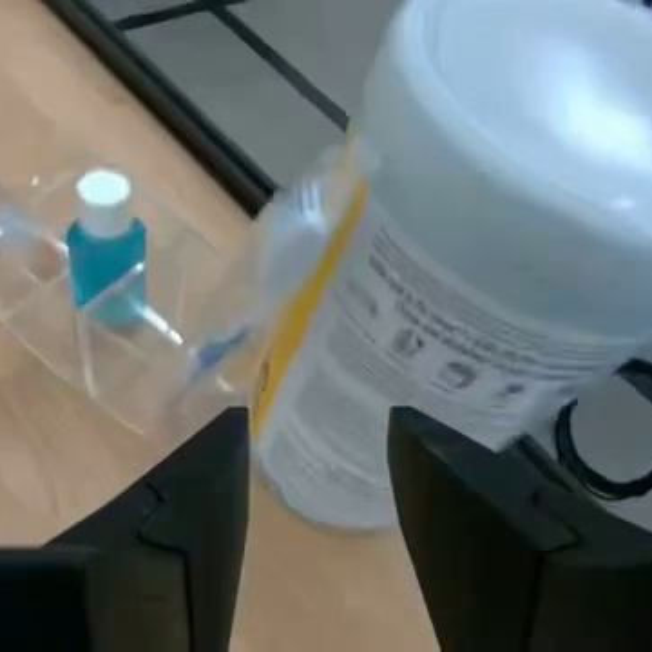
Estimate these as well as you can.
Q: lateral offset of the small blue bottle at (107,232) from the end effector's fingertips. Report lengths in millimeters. 78 to the left
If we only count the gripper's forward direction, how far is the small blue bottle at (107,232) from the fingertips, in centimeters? 15.8
